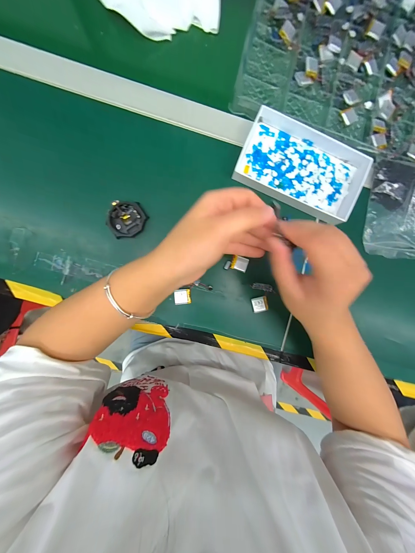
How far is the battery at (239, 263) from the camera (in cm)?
29.5
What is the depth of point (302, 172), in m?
0.28
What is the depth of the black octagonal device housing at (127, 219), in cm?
28.4
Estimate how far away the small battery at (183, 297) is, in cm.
29.2
